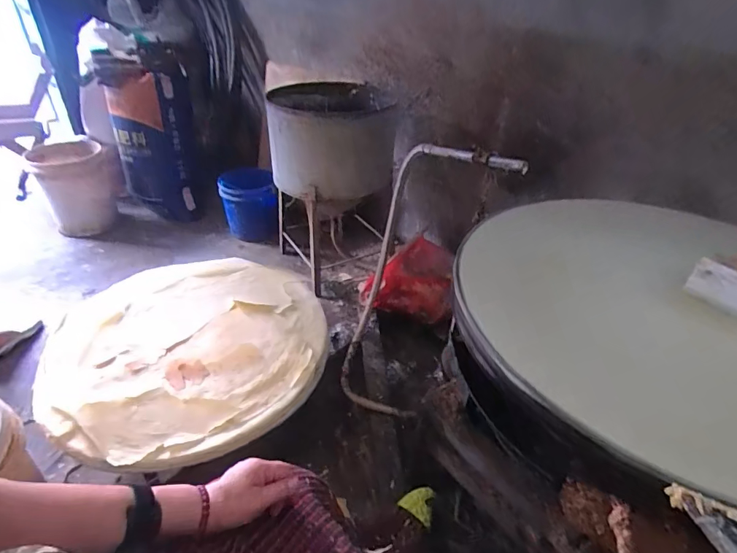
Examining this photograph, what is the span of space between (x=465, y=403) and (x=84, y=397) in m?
0.887

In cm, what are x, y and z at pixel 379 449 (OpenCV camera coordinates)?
(3.2, 52.2, 131.0)

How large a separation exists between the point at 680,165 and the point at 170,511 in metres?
1.443

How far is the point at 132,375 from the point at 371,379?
69.2cm

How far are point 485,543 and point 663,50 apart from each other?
52.90 inches

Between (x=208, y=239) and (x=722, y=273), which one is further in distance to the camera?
(x=208, y=239)

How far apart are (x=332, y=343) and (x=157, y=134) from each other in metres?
1.392

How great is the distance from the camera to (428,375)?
1549 millimetres

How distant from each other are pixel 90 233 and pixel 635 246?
2557 mm

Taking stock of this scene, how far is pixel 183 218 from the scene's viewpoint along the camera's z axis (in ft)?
8.215

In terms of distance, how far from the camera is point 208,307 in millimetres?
1291

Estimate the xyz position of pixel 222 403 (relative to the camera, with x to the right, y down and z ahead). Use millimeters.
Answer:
(-338, 293, 1005)

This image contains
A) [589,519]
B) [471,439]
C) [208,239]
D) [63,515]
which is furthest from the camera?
[208,239]

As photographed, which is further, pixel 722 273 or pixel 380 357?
pixel 380 357

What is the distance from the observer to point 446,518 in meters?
1.089

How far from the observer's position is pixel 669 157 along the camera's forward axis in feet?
4.053

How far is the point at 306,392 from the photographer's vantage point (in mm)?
1042

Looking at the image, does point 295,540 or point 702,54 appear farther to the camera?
point 702,54

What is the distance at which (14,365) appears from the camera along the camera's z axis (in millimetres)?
1480

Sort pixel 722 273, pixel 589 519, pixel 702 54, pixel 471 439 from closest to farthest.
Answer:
pixel 589 519 → pixel 722 273 → pixel 471 439 → pixel 702 54

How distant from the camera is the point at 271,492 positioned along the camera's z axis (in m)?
0.561

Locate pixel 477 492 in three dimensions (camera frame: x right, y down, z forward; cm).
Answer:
(24.4, 48.2, 97.1)

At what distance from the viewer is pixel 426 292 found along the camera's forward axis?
159.1 cm
